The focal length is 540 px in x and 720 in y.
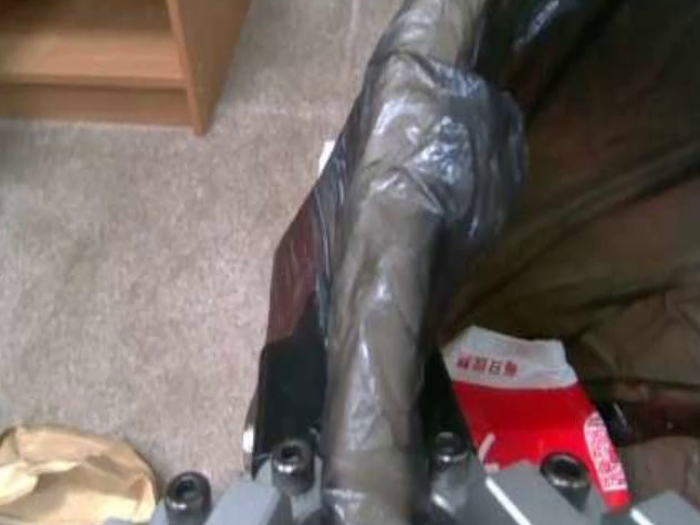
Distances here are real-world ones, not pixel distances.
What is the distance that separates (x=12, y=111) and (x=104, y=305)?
1.196 feet

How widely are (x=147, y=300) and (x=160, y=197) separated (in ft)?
0.44

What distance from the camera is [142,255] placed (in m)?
0.67

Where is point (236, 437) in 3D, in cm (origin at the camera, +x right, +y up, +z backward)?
(-11.7, -13.5, -54.4)

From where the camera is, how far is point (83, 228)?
0.70 meters

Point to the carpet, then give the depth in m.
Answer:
[71, 270], 0.662 m

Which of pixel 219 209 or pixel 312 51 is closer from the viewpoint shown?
pixel 219 209

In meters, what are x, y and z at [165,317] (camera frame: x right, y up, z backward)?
(-0.219, -0.049, -0.623)

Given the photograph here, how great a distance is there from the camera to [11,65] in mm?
768

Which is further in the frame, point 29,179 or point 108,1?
point 108,1

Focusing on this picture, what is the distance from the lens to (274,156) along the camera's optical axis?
2.473ft

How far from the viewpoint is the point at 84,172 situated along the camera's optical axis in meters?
0.75

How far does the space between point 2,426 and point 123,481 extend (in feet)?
0.60

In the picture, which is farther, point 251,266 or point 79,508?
point 251,266

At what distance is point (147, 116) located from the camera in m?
0.79

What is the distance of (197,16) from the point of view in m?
0.73

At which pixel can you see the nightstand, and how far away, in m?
[94, 4], 0.846 m

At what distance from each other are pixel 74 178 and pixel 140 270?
187 mm

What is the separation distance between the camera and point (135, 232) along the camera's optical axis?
2.271 ft
